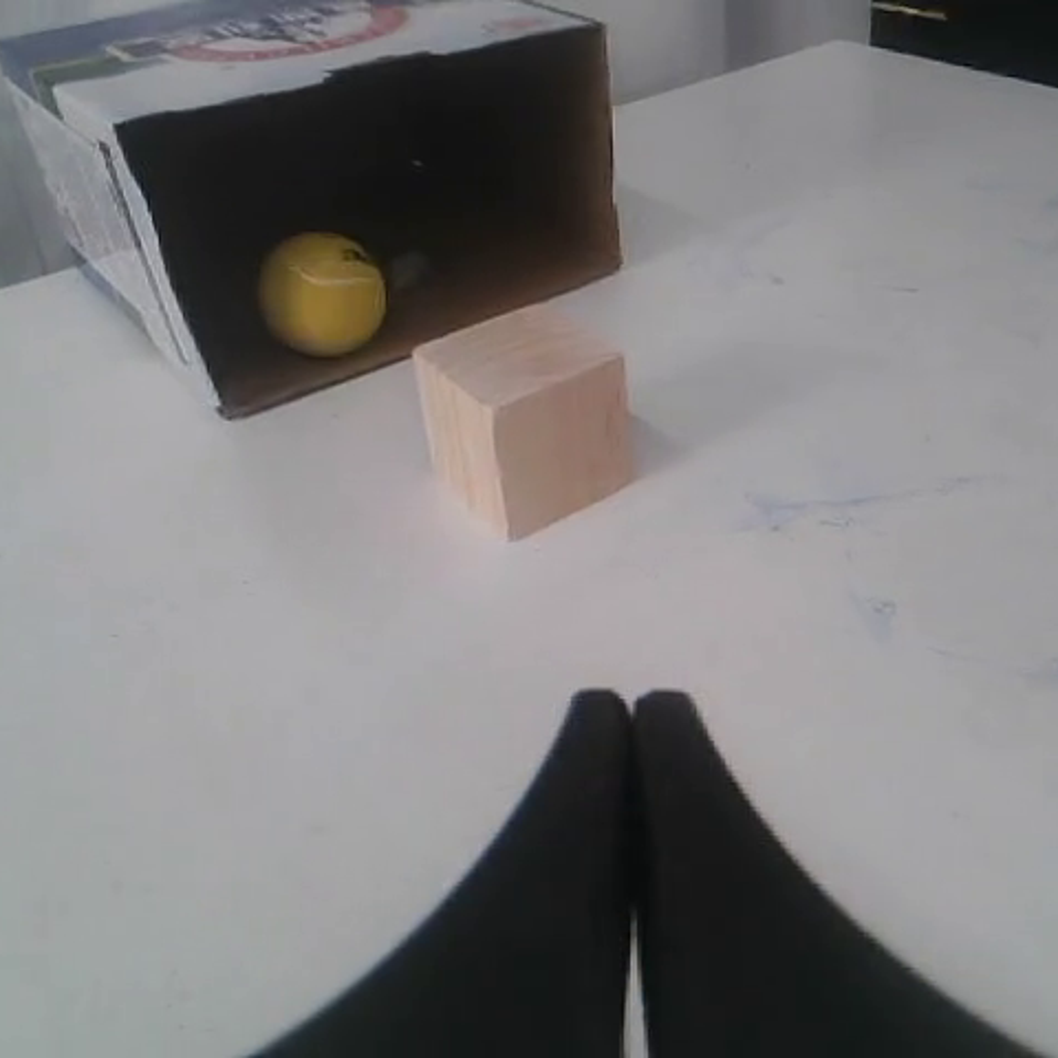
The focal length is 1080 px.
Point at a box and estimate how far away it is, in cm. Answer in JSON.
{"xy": [206, 131], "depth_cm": 43.6}
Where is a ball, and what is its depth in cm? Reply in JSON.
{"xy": [322, 298], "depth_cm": 49.2}
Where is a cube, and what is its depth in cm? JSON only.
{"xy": [523, 395], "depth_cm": 38.6}
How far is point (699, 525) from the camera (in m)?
0.415
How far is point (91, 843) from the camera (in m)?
0.308
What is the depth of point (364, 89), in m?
0.471
